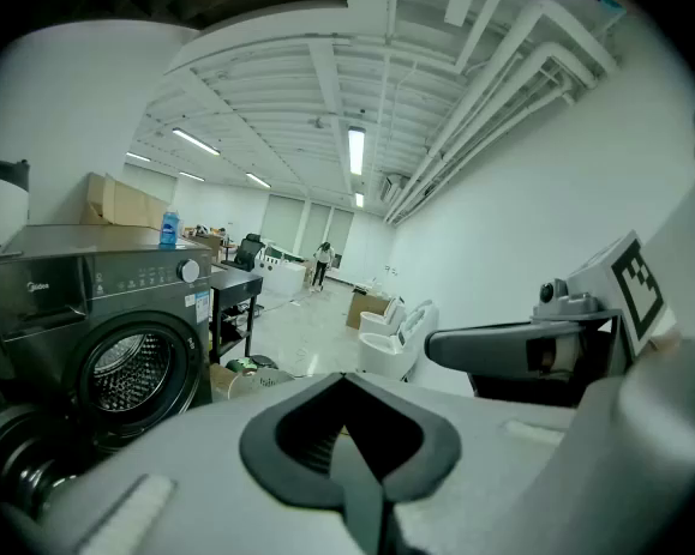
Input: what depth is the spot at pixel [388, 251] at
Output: 473.1 cm.
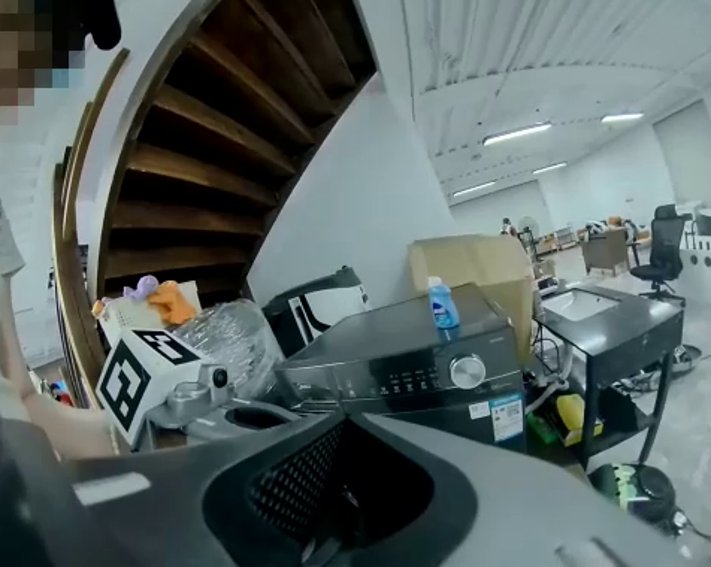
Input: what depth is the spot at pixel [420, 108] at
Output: 198.8 cm.
